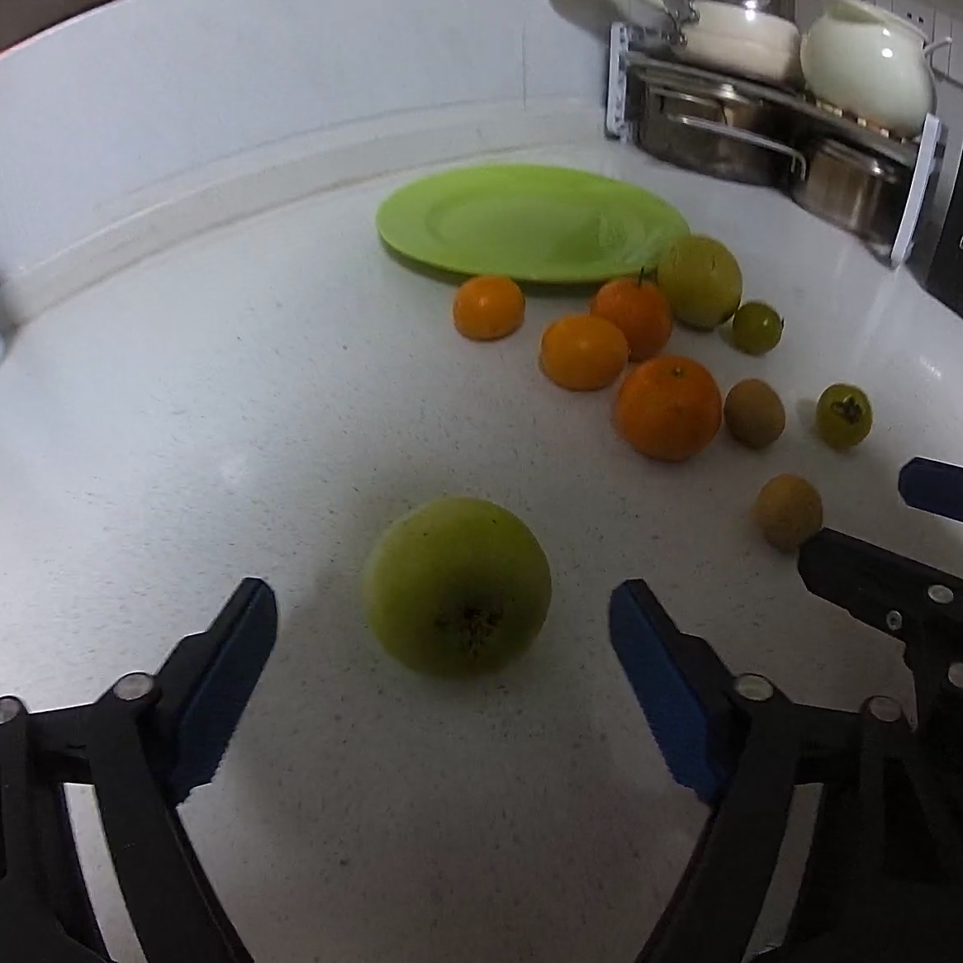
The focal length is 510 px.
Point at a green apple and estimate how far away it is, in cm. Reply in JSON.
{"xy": [457, 588], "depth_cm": 11.4}
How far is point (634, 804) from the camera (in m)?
0.107
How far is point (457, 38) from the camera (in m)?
0.399
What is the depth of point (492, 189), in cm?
38.0
